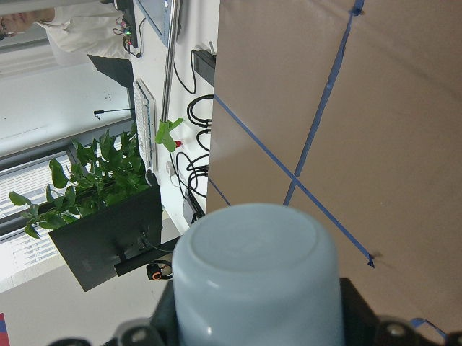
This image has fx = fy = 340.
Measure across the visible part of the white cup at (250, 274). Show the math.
Real size ≈ 5.5 cm
Edges: (174, 274), (338, 274)
Size in the image = 338 − 174 = 164 px
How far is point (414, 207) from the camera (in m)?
0.353
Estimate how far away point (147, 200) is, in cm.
100.7
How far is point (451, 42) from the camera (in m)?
0.267
